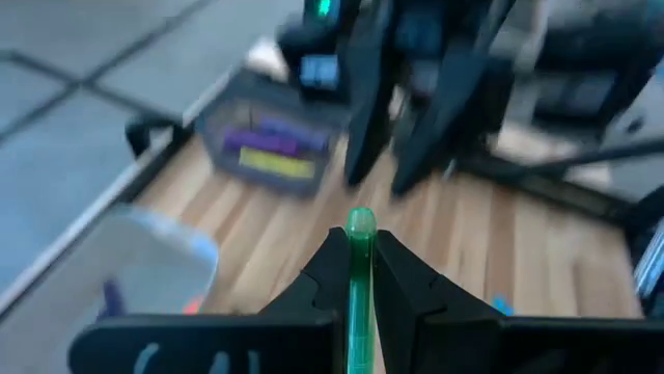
In the comparison between the green marker located at (359, 281) and the point at (42, 28), the closer to the camera is the green marker located at (359, 281).
Measured from the camera, the farther of the point at (439, 113) and the point at (500, 206) is the point at (500, 206).
The distance from the camera to the point at (644, 189) is fifty-six centimetres.
Relative to the point at (212, 344), the point at (629, 298) is further back by forty-five centimetres.
From where the picture was taken, the point at (604, 124) is about sixteen centimetres away.
A straight line from the point at (212, 344) to the green marker located at (359, 281) would be seven centimetres long.
Straight-line distance, the point at (439, 113) to the point at (500, 206): forty-seven centimetres.
